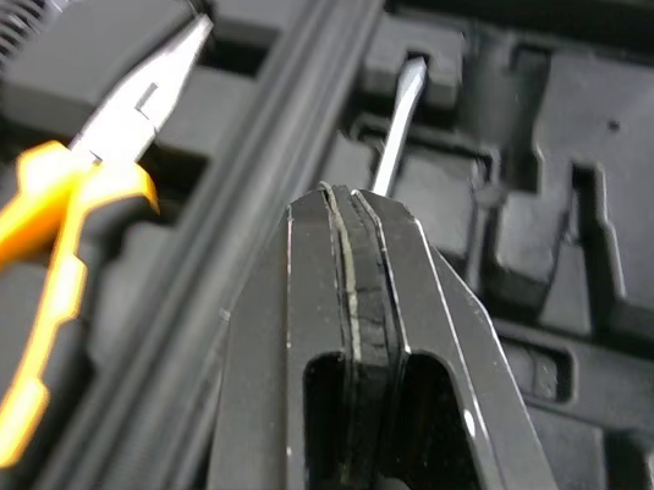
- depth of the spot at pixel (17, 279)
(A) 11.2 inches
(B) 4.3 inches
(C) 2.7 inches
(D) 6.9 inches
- B
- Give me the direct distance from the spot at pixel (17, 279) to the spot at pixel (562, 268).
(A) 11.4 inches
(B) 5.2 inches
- B
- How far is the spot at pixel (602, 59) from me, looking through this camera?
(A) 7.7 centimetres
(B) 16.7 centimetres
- B
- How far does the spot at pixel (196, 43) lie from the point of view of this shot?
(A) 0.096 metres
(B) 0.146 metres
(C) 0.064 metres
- B
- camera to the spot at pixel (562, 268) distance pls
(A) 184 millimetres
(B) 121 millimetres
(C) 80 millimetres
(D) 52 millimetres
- B
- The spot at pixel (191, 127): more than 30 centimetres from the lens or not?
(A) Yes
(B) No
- B
